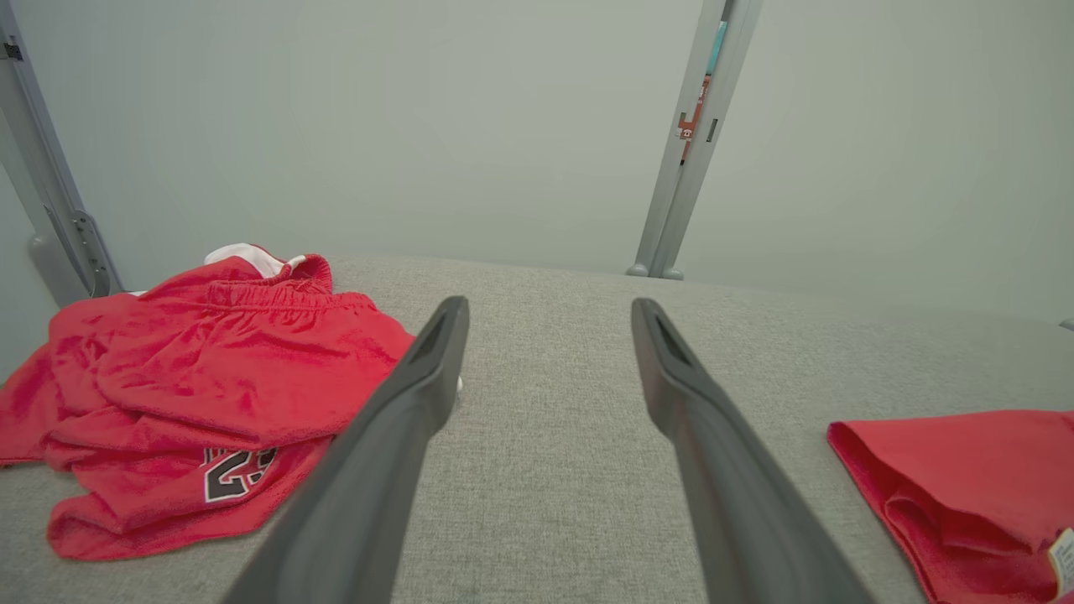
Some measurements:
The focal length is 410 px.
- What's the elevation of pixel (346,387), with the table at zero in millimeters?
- 30 millimetres.
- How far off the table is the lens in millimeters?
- 193 millimetres.
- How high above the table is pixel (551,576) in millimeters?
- 0 millimetres.
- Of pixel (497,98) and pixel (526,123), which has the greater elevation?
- Pixel (497,98).
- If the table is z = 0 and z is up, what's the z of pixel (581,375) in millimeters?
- 0 millimetres.
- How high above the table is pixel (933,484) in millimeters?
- 28 millimetres.
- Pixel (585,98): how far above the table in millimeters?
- 117 millimetres.
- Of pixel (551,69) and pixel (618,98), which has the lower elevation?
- Pixel (618,98).
